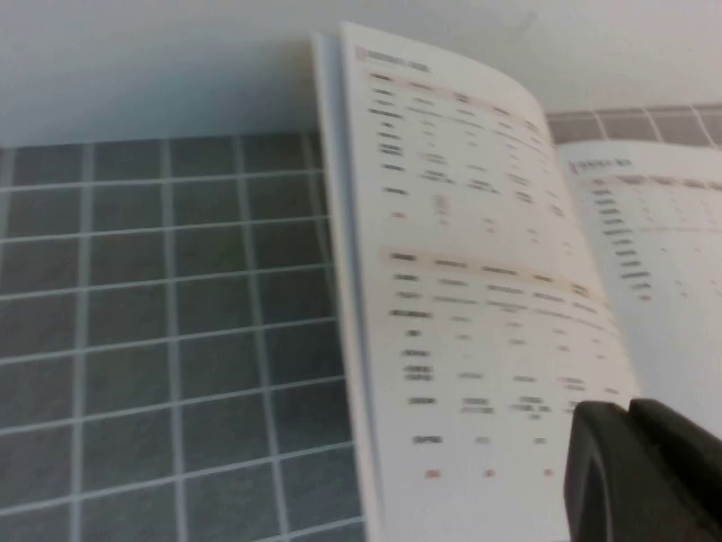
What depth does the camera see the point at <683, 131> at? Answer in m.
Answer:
About 0.602 metres.
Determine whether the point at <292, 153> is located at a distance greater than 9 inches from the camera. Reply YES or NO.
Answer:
YES.
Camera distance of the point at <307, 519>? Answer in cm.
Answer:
About 35.3 centimetres.
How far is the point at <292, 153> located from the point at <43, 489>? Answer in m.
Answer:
About 0.290 metres.
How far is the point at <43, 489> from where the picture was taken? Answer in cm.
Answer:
About 34.3 centimetres.
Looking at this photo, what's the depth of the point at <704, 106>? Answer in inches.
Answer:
About 23.4 inches.
